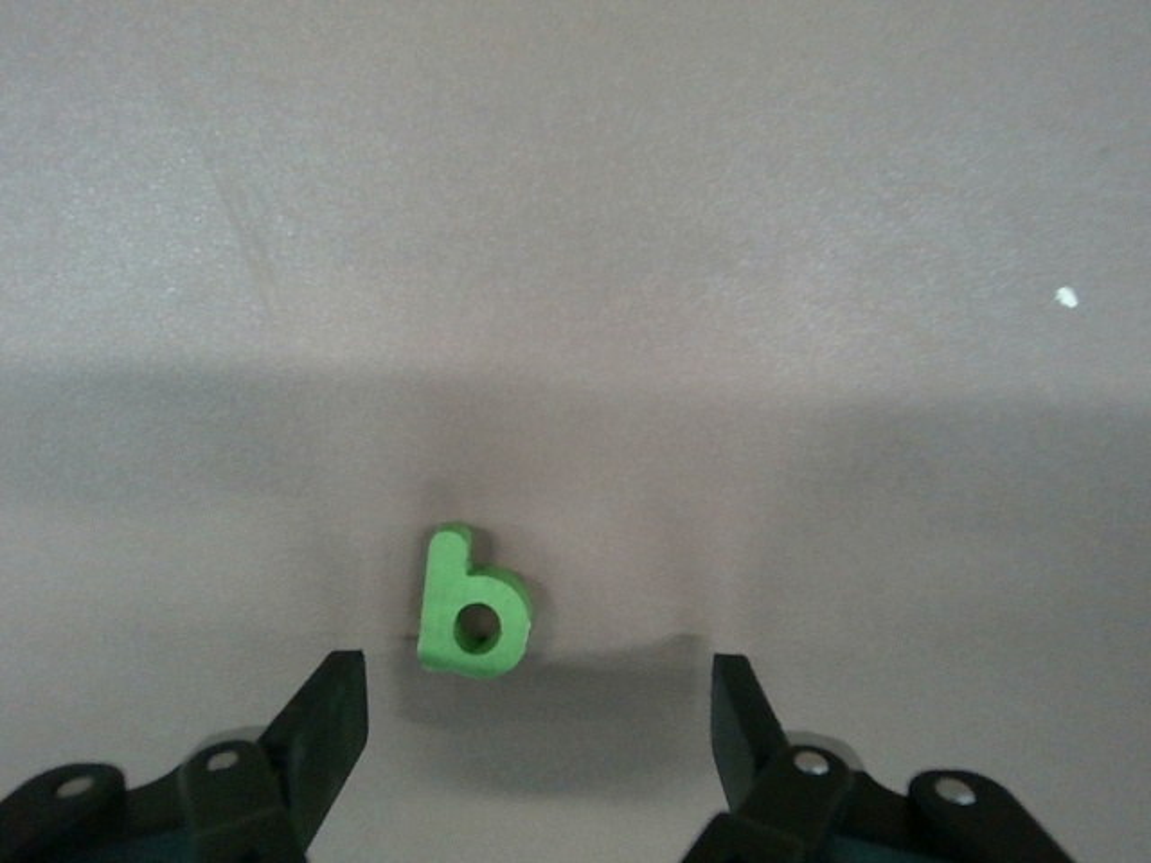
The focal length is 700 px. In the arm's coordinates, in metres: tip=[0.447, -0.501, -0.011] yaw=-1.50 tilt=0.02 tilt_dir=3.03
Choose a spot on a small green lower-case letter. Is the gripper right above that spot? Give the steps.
Small green lower-case letter: at (457, 585)
Going straight down, the gripper lands at: (537, 702)
Offset right in the picture: about -0.015 m
Offset up in the picture: about 0.032 m
Picture right, in the arm's axes = (cos(yaw), sin(yaw)) = (cos(-1.50), sin(-1.50)) = (0.071, -0.997)
Picture up, in the arm's axes = (-sin(yaw), cos(yaw)) = (0.997, 0.071)
Move = offset right * picture right + offset up * picture up = -0.015 * (0.071, -0.997) + 0.032 * (0.997, 0.071) = (0.031, 0.017) m
Goal = tip + move = (0.447, -0.501) + (0.031, 0.017) = (0.478, -0.484) m
Distance to move = sqrt(0.031^2 + 0.017^2) = 0.035 m
Lined up (within 0.02 m)? 0.035 >= 0.02, so no
